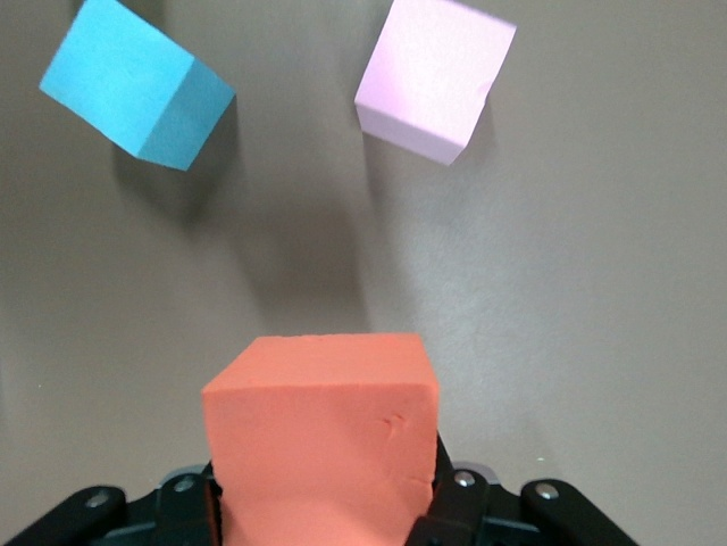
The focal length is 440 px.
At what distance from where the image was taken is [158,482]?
1.003 ft

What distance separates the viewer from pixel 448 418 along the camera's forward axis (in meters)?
0.292

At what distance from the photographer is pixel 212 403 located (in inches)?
4.25

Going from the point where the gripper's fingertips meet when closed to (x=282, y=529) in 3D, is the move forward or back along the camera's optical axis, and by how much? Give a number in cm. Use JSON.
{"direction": "back", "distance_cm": 5.0}

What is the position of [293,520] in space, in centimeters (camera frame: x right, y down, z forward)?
(-1.9, 6.4, 11.4)

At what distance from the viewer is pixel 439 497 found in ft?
0.349

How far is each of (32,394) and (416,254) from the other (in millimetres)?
282

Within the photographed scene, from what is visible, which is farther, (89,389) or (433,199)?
(89,389)

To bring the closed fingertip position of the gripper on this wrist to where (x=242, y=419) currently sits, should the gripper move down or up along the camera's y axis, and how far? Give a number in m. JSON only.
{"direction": "up", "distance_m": 0.024}

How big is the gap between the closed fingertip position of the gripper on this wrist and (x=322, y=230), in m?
0.148

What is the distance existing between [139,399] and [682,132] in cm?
39.2

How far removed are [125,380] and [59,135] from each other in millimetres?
167

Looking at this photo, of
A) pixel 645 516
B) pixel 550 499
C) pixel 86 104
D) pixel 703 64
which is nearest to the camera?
pixel 550 499

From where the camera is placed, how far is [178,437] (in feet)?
0.988

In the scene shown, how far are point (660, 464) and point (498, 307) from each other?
15.3cm

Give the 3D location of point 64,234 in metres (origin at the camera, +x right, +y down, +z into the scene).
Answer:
(-0.200, -0.027, 0.289)

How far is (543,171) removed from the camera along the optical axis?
0.273 m

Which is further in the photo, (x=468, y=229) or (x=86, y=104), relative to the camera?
(x=468, y=229)

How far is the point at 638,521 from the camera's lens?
29.5 centimetres

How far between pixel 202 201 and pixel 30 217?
118mm

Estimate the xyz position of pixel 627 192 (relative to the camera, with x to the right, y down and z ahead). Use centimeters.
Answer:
(16.3, -5.1, 27.2)

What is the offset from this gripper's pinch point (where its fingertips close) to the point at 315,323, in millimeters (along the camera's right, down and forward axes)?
(-22, -28, 125)

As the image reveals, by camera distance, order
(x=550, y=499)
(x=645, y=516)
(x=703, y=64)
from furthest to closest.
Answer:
(x=645, y=516) > (x=703, y=64) > (x=550, y=499)

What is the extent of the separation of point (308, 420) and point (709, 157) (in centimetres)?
29.7

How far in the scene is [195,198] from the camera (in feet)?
0.928

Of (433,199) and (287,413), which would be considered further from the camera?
(433,199)

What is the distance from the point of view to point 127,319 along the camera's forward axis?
294 millimetres
